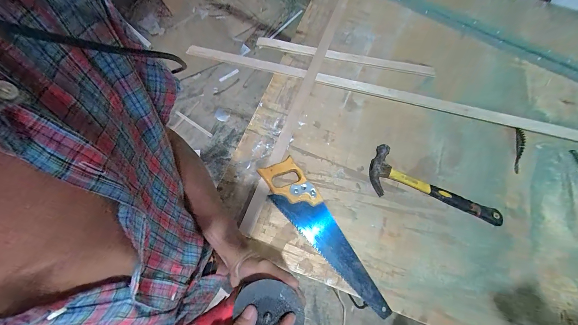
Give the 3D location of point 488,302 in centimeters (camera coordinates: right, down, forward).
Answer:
(42.9, 30.1, 52.7)

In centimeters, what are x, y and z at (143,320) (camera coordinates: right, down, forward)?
(-16.1, 17.5, 27.2)

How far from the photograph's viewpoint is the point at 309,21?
2.621 ft

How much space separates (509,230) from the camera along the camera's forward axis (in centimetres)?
59.3

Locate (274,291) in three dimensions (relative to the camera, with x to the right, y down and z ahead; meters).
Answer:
(-0.018, 0.161, 0.307)

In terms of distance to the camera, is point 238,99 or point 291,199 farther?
point 238,99

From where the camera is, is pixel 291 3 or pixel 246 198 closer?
pixel 246 198

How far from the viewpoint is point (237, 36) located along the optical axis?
6.360 ft

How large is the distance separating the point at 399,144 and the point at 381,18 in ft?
1.523

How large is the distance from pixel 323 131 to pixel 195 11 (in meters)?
2.089

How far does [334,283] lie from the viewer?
53.1cm

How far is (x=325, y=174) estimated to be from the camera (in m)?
0.620

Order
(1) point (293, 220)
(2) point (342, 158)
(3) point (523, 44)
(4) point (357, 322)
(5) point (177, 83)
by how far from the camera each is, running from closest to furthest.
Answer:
(5) point (177, 83)
(1) point (293, 220)
(2) point (342, 158)
(3) point (523, 44)
(4) point (357, 322)

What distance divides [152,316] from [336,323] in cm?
116.2

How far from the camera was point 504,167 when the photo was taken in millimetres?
646

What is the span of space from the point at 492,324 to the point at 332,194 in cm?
41.9

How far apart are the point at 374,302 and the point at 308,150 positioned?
1.232 ft

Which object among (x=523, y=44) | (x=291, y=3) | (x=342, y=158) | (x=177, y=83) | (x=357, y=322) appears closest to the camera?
(x=177, y=83)

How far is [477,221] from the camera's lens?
0.592 meters

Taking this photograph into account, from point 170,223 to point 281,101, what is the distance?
476 millimetres

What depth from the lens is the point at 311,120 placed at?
0.678 meters

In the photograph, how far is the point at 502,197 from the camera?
618mm

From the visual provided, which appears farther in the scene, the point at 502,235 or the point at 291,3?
the point at 291,3
